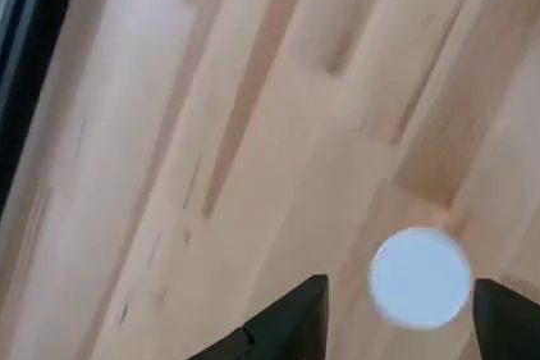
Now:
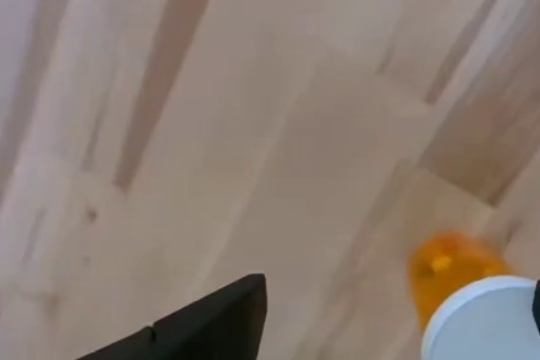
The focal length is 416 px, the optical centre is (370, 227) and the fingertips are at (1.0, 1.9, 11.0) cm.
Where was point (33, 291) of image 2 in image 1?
[150, 289]
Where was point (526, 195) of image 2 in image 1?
[470, 198]
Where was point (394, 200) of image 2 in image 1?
[379, 209]
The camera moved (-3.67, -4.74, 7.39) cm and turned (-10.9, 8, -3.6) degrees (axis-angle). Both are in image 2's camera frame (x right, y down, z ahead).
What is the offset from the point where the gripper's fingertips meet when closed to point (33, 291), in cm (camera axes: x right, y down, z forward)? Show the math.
Same point in image 1: (150, 289)
Lens distortion: small
Corrected for the turn = (150, 289) rotated by (10.9, -8, 3.6) degrees = (70, 194)
Shift in y = 194 − 291 = -97 px
Pixels from centre = 194 − 227 = -33 px
Depth = (focal length × move down − pixels from centre × move ahead) ÷ shift = (416 × (-4.74) − (-33) × 7.39) ÷ (-97) = (-1971.84 − (-243.87)) ÷ (-97) = -1727.97 ÷ (-97) = 17.8 cm
Right of the camera ≈ -14.6 cm
Down from the camera ≈ 2.8 cm
From the fingertips = (right, down, depth) − fingertips = (-14.6, 2.8, 17.8) − (1.0, 1.9, 11.0) = (-15.6, 0.9, 6.8) cm
Would the fingertips close on that exact spot? no
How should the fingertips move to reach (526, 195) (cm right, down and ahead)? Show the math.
Same point in image 1: (470, 198)
Lens distortion: small
Corrected for the turn = (470, 198) rotated by (10.9, -8, 3.6) degrees = (416, 123)
Shift in x = 416 − 526 = -110 px
Pixels from centre = 416 − 370 = 46 px
Depth = (focal length × move right − pixels from centre × move ahead) ÷ shift = (416 × (-3.67) − 46 × 7.39) ÷ (-110) = (-1526.72 − 339.94) ÷ (-110) = -1866.66 ÷ (-110) = 17.0 cm
Right of the camera = (x − centre x) × depth ÷ focal length = (526 − 370) × 17.0 ÷ 416 = 6.4 cm
Down from the camera = (y − centre y) × depth ÷ focal length = (195 − 227) × 17.0 ÷ 416 = -1.3 cm
From the fingertips = (right, down, depth) − fingertips = (6.4, -1.3, 17.0) − (1.0, 1.9, 11.0) = (5.4, -3.2, 6.0) cm
Would the fingertips close on that exact spot? no
